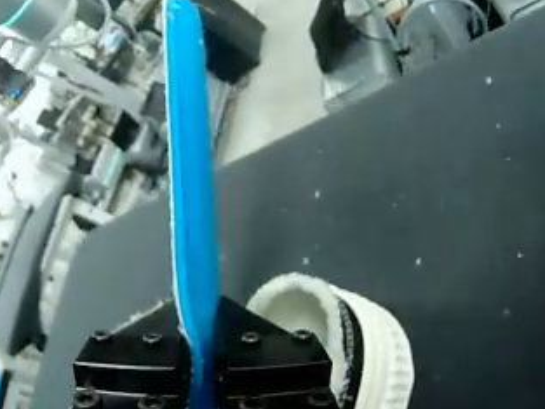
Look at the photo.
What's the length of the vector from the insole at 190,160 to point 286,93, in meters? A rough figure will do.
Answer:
approx. 1.71 meters
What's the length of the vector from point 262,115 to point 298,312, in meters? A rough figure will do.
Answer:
approx. 1.71 meters
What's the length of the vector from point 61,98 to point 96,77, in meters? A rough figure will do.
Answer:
approx. 1.47 meters
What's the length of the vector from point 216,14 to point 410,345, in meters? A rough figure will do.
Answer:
approx. 2.10 meters
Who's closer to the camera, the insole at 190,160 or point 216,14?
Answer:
the insole at 190,160
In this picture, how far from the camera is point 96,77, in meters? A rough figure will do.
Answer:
approx. 1.85 meters
